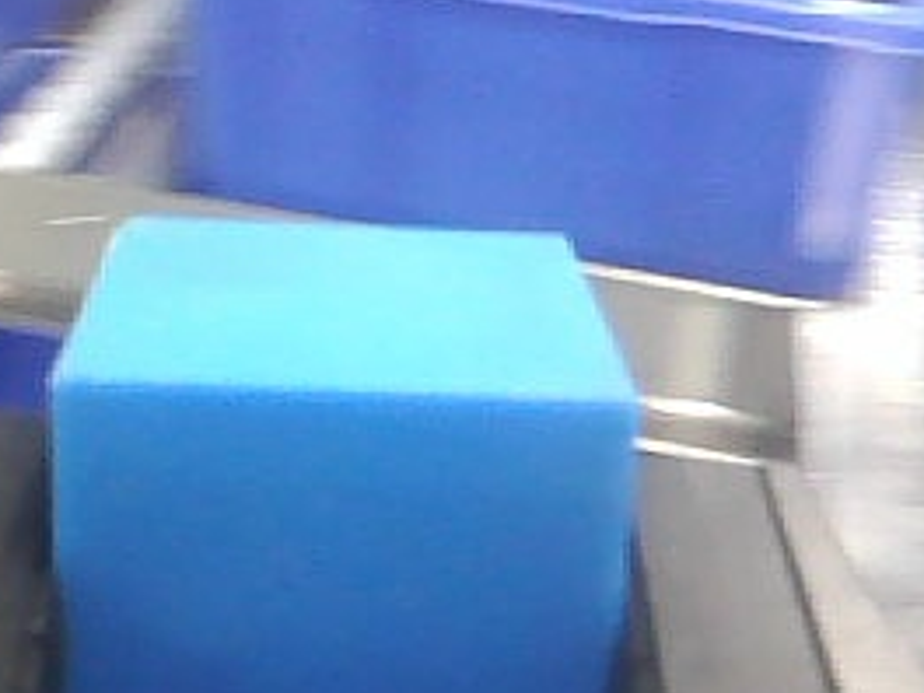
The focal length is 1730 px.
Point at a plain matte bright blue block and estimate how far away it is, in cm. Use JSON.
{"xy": [344, 442], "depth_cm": 9.9}
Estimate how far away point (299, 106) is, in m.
0.822
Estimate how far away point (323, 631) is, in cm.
10.4
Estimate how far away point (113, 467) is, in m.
0.100
